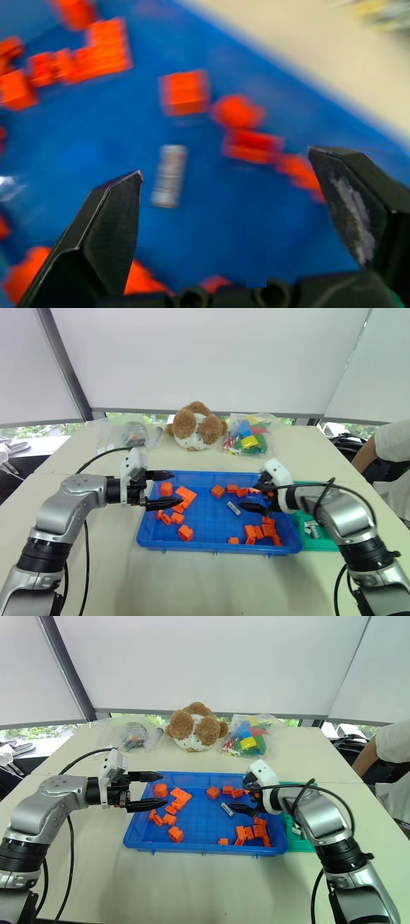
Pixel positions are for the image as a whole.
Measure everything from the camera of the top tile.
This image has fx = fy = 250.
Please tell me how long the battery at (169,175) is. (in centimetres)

4.8cm

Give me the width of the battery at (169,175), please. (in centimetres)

2.0cm

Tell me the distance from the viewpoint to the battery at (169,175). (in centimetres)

18.2cm

